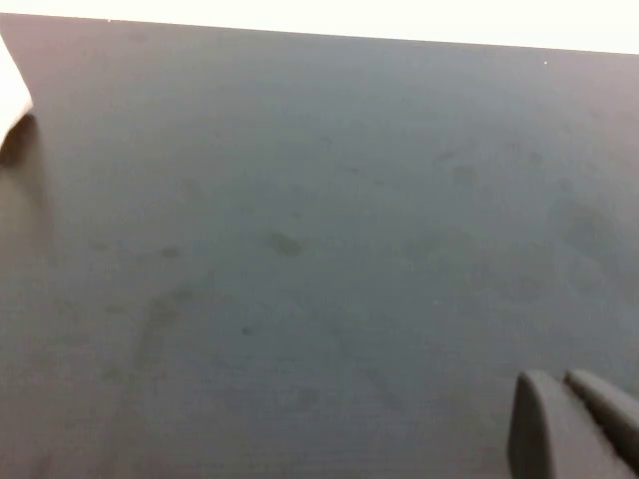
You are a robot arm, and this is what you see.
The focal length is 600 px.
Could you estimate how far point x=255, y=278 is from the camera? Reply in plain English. Its depth is about 0.33 metres.
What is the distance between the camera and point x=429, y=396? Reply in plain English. That's 0.28 metres.
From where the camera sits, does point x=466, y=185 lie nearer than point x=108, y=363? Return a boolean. False
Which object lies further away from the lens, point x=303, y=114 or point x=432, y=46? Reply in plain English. Point x=432, y=46 is the farther one.
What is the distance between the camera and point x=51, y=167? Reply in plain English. I'd say 0.38 metres.
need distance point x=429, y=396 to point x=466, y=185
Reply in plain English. About 0.17 metres.
